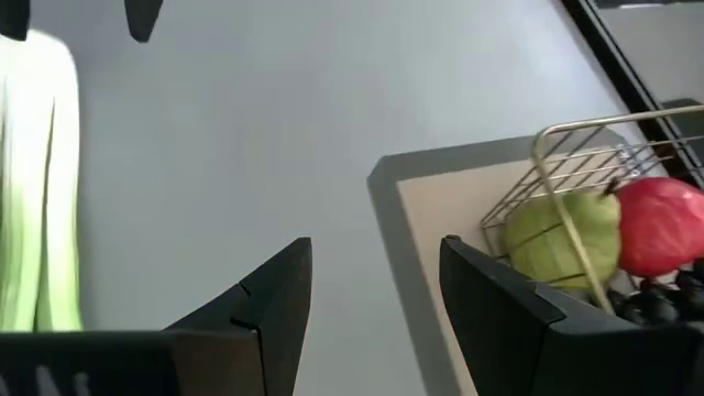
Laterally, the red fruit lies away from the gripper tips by 22.3 centimeters to the right.
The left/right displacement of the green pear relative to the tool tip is 13.1 centimeters to the right.
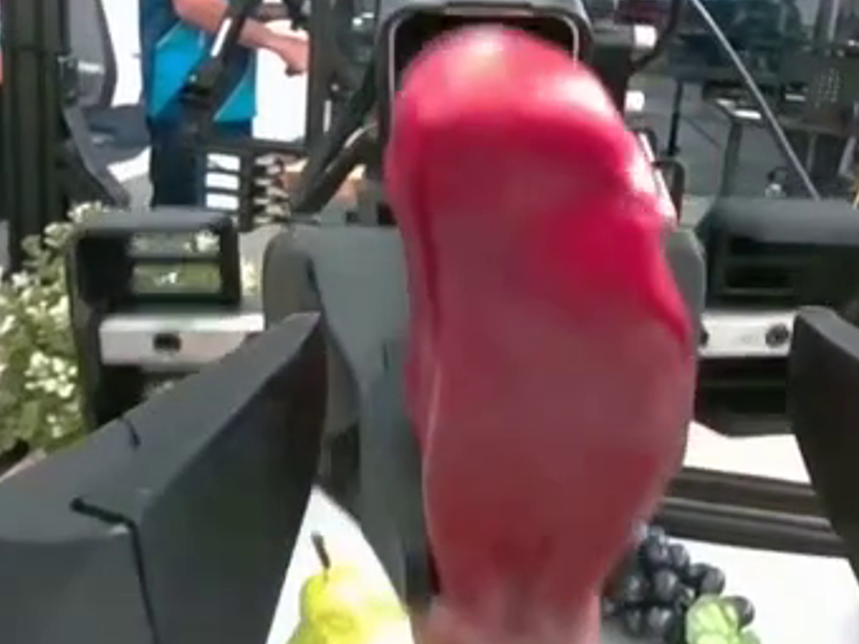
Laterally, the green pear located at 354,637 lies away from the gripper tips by 7.7 centimeters to the left.
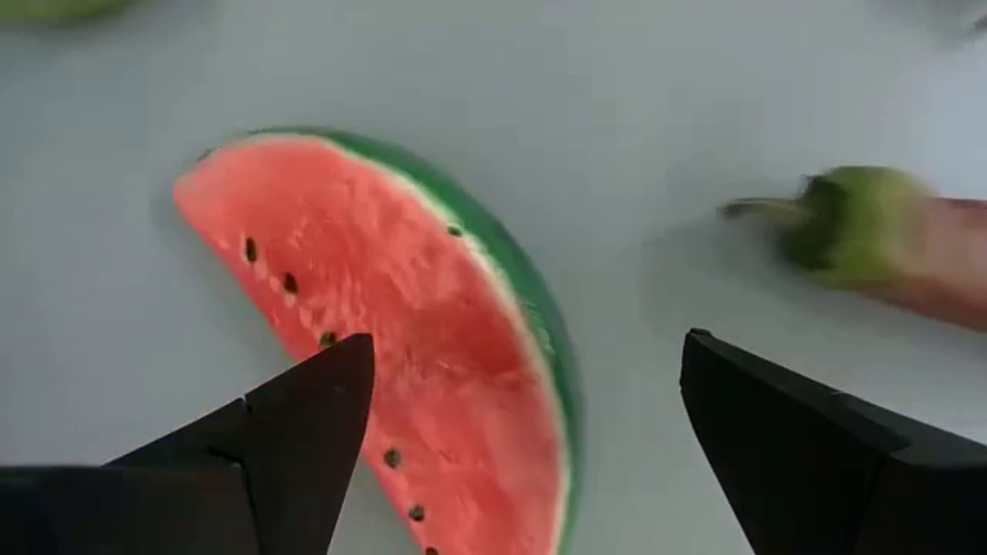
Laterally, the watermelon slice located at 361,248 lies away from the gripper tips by 4.0 centimeters to the left.
